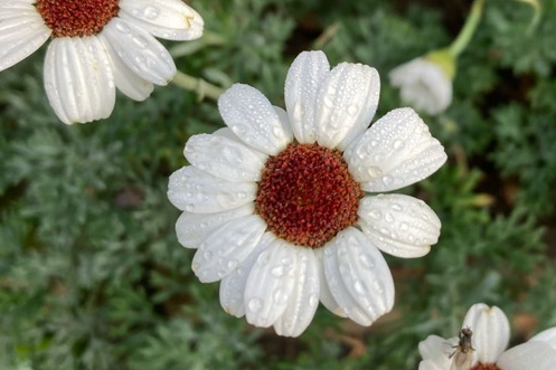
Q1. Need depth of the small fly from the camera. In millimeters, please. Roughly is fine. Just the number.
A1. 178

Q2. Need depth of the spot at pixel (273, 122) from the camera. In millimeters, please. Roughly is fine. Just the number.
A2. 177

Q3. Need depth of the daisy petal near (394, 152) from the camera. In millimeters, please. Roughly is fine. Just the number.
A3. 173

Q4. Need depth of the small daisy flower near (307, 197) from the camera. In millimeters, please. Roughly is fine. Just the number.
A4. 176

